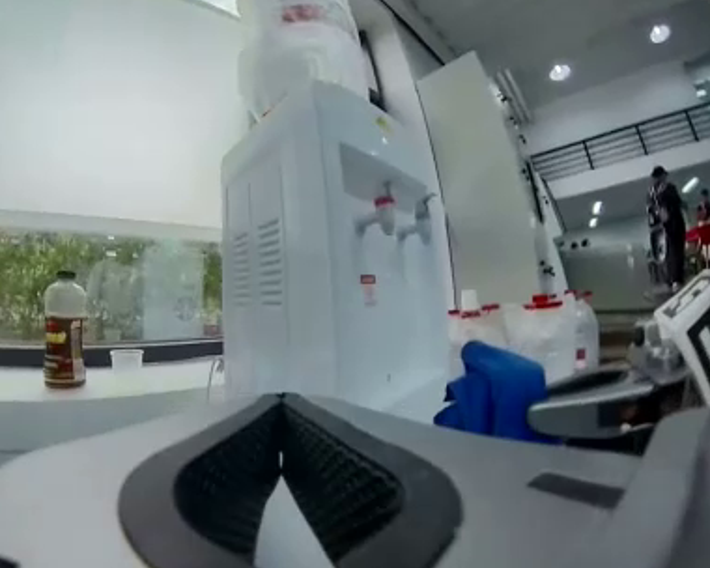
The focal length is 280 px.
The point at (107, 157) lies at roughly 599 mm from the camera.
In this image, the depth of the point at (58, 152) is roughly 480 mm.
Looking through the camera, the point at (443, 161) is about 1493 mm away.
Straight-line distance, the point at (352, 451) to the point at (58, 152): 1033 mm.
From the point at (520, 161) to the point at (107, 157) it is 1825 mm.
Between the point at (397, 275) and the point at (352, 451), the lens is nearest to the point at (352, 451).
